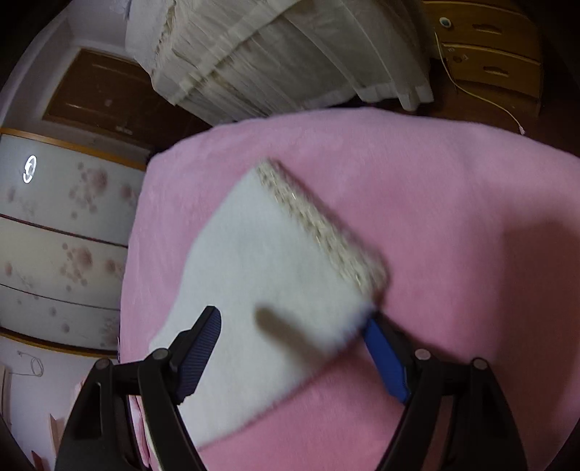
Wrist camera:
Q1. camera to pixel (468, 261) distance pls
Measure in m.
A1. 0.07 metres

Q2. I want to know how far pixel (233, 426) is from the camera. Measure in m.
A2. 0.13 metres

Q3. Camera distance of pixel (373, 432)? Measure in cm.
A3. 7 centimetres

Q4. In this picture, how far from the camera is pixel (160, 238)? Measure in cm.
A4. 37 centimetres

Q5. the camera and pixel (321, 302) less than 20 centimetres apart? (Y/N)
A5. Y

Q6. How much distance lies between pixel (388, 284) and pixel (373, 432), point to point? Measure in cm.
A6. 8 centimetres

